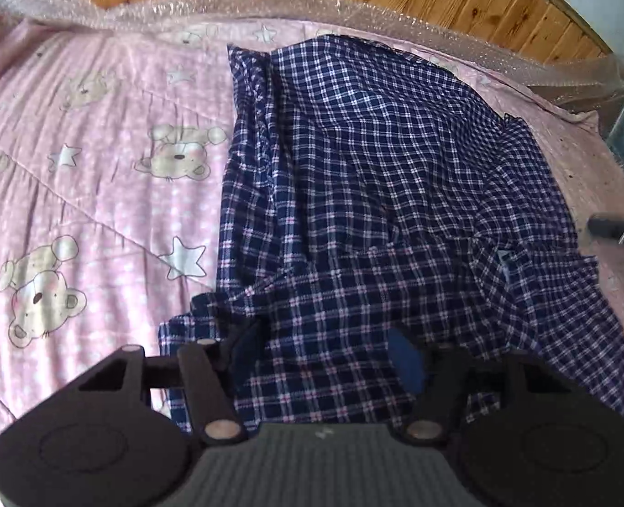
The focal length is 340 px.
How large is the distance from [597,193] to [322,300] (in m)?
0.477

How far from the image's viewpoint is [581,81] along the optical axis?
462mm

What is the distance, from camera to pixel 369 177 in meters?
0.229

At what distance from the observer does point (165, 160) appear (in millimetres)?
197

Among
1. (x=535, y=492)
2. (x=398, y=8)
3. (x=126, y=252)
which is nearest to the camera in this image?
(x=535, y=492)

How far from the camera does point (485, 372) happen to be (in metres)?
0.078

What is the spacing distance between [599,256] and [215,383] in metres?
0.404

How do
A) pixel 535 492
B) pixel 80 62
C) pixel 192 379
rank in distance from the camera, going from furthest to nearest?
pixel 80 62, pixel 192 379, pixel 535 492

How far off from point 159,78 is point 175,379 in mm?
249

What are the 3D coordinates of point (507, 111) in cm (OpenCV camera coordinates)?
(26.8, -19.5, 38.1)

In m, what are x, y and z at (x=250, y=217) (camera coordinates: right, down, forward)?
(-0.034, -0.019, 0.184)

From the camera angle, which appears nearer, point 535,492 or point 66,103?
point 535,492

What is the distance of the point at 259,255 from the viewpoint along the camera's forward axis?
0.577ft

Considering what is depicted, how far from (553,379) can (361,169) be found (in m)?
0.187

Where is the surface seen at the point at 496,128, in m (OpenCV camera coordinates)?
(0.203, -0.138, 0.316)

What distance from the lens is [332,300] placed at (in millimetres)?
166

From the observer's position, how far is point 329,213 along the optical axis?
7.55 inches

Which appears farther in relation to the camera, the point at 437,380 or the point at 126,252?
the point at 126,252

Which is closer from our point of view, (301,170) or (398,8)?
(301,170)

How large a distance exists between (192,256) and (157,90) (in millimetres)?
153

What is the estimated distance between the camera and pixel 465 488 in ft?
0.142

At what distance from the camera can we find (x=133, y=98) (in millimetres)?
216

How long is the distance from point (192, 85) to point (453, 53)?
1.227ft
